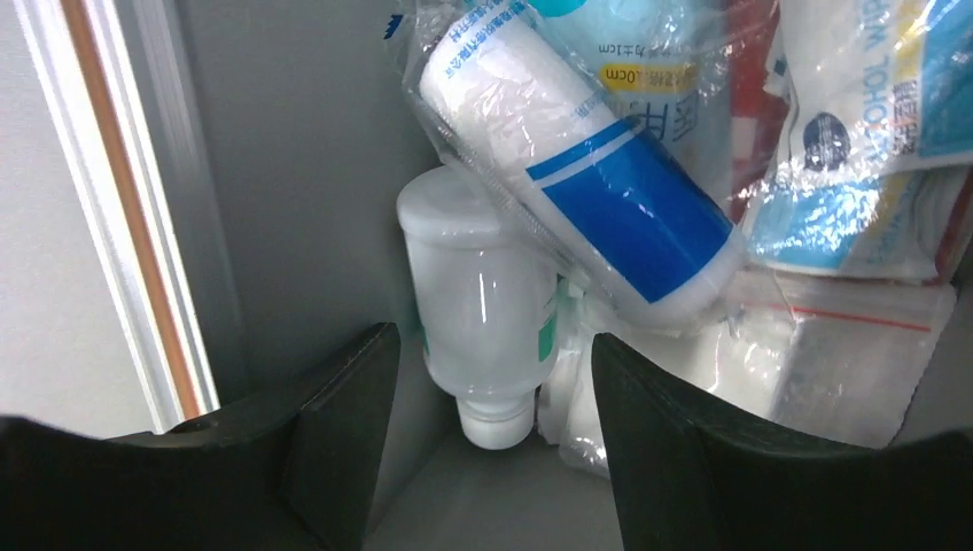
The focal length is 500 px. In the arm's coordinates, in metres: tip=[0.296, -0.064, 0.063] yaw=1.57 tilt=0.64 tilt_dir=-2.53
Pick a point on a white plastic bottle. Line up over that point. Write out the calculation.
White plastic bottle: pixel (484, 280)
Where the gripper would land: (492, 342)
Offset right in the image: about 0.001 m
Offset up in the image: about 0.023 m
Image right, in the arm's axes = (cos(yaw), sin(yaw)) = (cos(1.57), sin(1.57)) = (0.001, 1.000)
Image up, in the arm's axes = (-sin(yaw), cos(yaw)) = (-1.000, 0.001)
Move = offset right * image right + offset up * image up = 0.001 * (0.001, 1.000) + 0.023 * (-1.000, 0.001) = (-0.023, 0.001) m
Goal = tip + move = (0.296, -0.064) + (-0.023, 0.001) = (0.273, -0.063) m
Length of the move = sqrt((-0.023)^2 + 0.001^2) = 0.023 m
Lined up already (within 0.02 m)? 0.023 >= 0.02, so no
